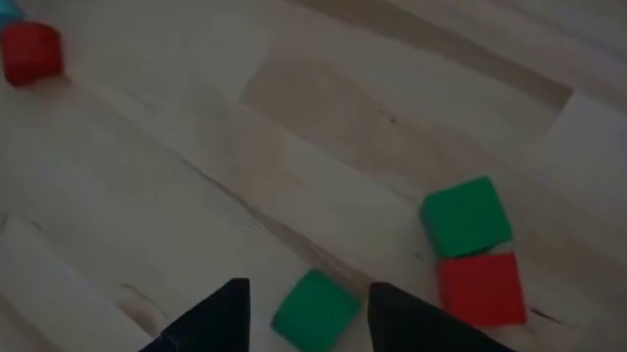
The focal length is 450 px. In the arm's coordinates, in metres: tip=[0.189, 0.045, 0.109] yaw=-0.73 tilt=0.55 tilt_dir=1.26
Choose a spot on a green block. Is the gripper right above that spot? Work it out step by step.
Green block: pixel (316, 315)
Going straight down, the gripper lands at: (352, 288)
Offset right in the image ~ -0.017 m
Offset up in the image ~ -0.013 m
Image right, in the arm's axes = (cos(yaw), sin(yaw)) = (cos(-0.73), sin(-0.73)) = (0.745, -0.667)
Image up, in the arm's axes = (-sin(yaw), cos(yaw)) = (0.667, 0.745)
Move = offset right * image right + offset up * image up = -0.017 * (0.745, -0.667) + (-0.013) * (0.667, 0.745) = (-0.021, 0.002) m
Goal = tip + move = (0.189, 0.045) + (-0.021, 0.002) = (0.168, 0.047) m
Length of the move = sqrt((-0.021)**2 + 0.002**2) = 0.021 m
Lined up (within 0.02 m)? 0.021 >= 0.02, so no
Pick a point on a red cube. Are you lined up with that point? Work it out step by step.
Red cube: pixel (481, 289)
Going straight down, the gripper lands at: (352, 288)
Offset right in the image ~ 0.055 m
Offset up in the image ~ 0.000 m
Image right, in the arm's axes = (cos(yaw), sin(yaw)) = (cos(-0.73), sin(-0.73)) = (0.745, -0.667)
Image up, in the arm's axes = (-sin(yaw), cos(yaw)) = (0.667, 0.745)
Move = offset right * image right + offset up * image up = 0.055 * (0.745, -0.667) + 0.000 * (0.667, 0.745) = (0.041, -0.037) m
Goal = tip + move = (0.189, 0.045) + (0.041, -0.037) = (0.230, 0.008) m
Length of the move = sqrt(0.041**2 + (-0.037)**2) = 0.055 m
Lined up (within 0.02 m)? 0.055 >= 0.02, so no
